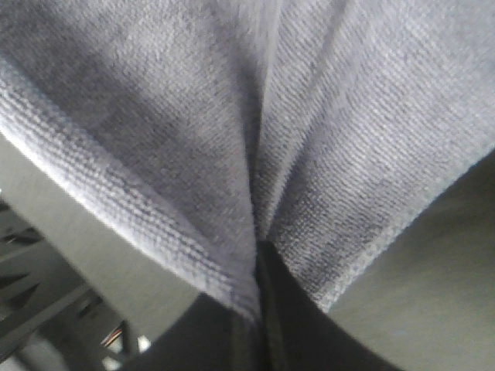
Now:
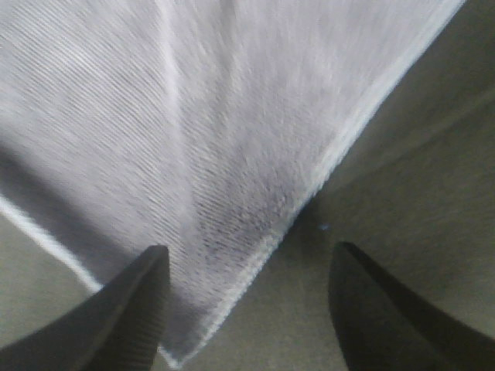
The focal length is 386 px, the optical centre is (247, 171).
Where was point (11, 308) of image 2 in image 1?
[87, 217]
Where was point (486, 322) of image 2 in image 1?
[368, 344]
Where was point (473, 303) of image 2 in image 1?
[363, 329]
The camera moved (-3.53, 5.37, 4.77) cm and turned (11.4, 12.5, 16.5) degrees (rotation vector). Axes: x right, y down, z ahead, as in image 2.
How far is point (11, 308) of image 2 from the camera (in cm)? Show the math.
In image 1: (87, 217)
Lens distortion: small
With the camera's turn undone = (87, 217) rotated by (-11.4, -12.5, -16.5) degrees = (0, 375)
Disparity in y = 375 - 308 = 67 px
Pixels from centre = 375 - 171 = 204 px
Depth = (focal length * move down - pixels from centre * move ahead) / disparity = (386 * 5.37 - 204 * 4.77) / 67 = (2072.82 - 973.08) / 67 = 1099.74 / 67 = 16.4 cm
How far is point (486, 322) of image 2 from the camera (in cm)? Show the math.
In image 1: (368, 344)
Lens distortion: small
With the camera's turn undone = (368, 344) rotated by (-11.4, -12.5, -16.5) degrees = (345, 398)
Disparity in x = 345 - 486 = -141 px
Pixels from centre = 345 - 247 = 98 px
Depth = (focal length * move right - pixels from centre * move ahead) / disparity = (386 * (-3.53) - 98 * 4.77) / (-141) = (-1362.58 - 467.46) / (-141) = -1830.04 / (-141) = 13.0 cm
